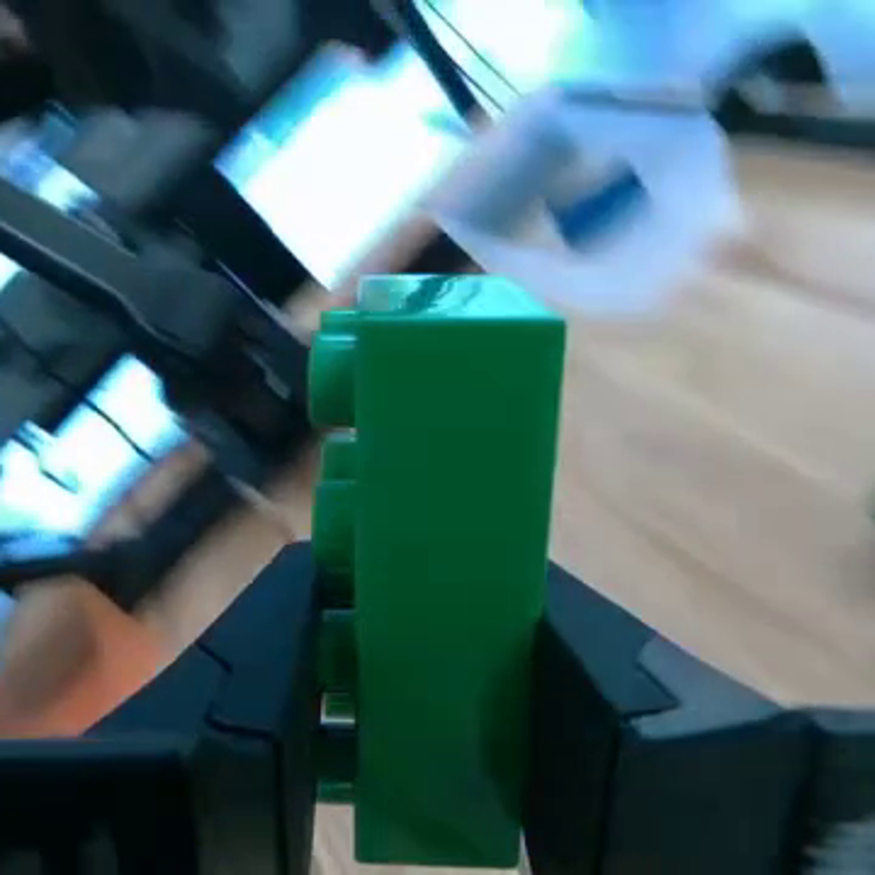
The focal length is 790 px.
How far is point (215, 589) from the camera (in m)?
0.606
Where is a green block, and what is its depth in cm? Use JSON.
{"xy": [438, 560], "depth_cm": 8.0}
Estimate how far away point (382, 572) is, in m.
0.081
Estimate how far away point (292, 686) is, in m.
0.071
